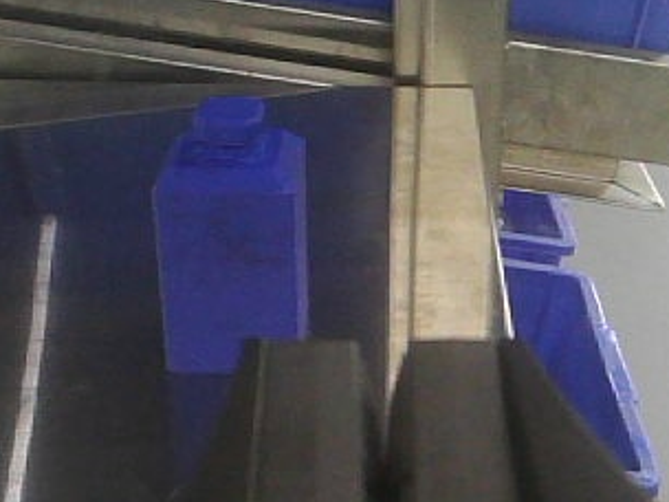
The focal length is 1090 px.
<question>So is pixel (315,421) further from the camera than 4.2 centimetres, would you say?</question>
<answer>yes</answer>
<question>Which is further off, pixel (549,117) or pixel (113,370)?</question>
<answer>pixel (549,117)</answer>
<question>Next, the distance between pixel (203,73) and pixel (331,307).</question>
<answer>26.2 centimetres</answer>
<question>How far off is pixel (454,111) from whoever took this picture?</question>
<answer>58.1 centimetres</answer>
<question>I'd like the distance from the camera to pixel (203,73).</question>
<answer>62.9 centimetres</answer>
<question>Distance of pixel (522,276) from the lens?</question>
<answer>115.9 centimetres</answer>
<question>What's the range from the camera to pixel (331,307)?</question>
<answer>41.0 centimetres</answer>
